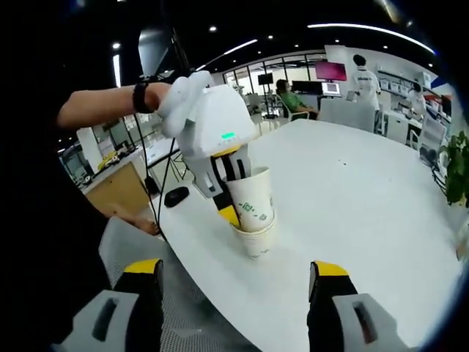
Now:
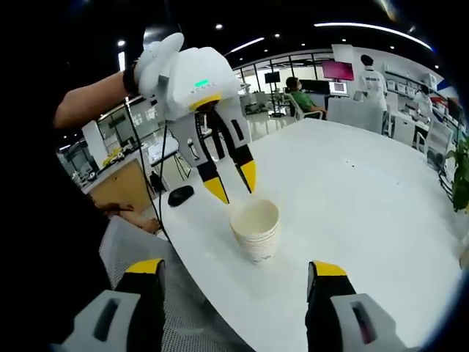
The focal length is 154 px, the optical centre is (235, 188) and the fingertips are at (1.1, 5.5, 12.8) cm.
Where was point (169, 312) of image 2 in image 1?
[167, 312]
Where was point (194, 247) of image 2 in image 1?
[191, 246]
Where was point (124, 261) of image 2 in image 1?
[123, 261]
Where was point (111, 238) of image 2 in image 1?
[109, 239]
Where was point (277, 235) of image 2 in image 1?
[273, 231]
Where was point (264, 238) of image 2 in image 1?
[261, 235]
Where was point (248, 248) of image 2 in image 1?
[246, 243]
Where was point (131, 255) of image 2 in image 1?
[129, 255]
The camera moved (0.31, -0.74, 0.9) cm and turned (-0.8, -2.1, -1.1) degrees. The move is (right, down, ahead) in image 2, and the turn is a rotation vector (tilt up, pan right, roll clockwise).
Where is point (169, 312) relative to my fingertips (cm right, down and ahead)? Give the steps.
Match in image 1: (167, 312)
Lens distortion: too large to triangulate
Estimated depth ≈ 18.3 cm
Right of the camera ≈ -11.5 cm
Down from the camera ≈ 21.6 cm
From the fingertips = (right, down, depth) - fingertips = (-11.5, 21.6, 18.3) - (1.1, 5.5, 12.8) = (-12.6, 16.1, 5.5) cm
Between the fingers? no
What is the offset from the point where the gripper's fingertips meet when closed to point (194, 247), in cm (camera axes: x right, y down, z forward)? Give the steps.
Match in image 1: (191, 246)
Lens distortion: small
With the camera's turn undone = (191, 246) rotated by (0.8, 2.1, 1.1) degrees = (196, 242)
Parallax in y = 242 - 247 = -5 px, too small to triangulate
Estimated depth ≈ 34.3 cm
Right of the camera ≈ -10.0 cm
Down from the camera ≈ 14.3 cm
From the fingertips = (right, down, depth) - fingertips = (-10.0, 14.3, 34.3) - (1.1, 5.5, 12.8) = (-11.1, 8.8, 21.5) cm
Between the fingers? no
